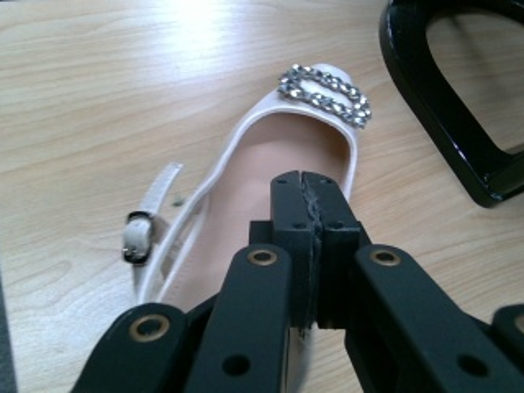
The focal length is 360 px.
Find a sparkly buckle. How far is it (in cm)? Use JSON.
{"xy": [356, 115], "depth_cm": 20.8}
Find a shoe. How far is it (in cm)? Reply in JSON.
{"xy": [295, 135], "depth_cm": 22.5}
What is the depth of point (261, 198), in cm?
21.3
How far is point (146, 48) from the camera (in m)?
0.246
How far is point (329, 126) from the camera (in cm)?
22.3
